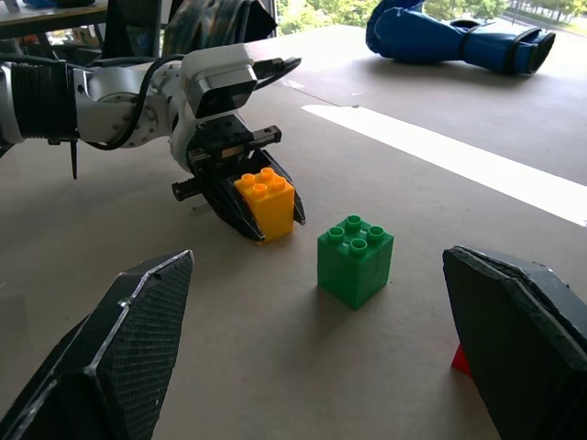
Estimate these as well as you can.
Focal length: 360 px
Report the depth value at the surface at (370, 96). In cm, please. Depth: 47.9 centimetres.
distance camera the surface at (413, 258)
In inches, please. It's about 9.5 inches away.
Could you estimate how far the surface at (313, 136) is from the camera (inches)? 15.6 inches from the camera.
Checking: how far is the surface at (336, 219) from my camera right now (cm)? Around 28.0 centimetres.
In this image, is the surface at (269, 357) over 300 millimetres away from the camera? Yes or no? no
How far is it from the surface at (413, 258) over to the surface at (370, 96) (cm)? Looks like 30.2 centimetres.
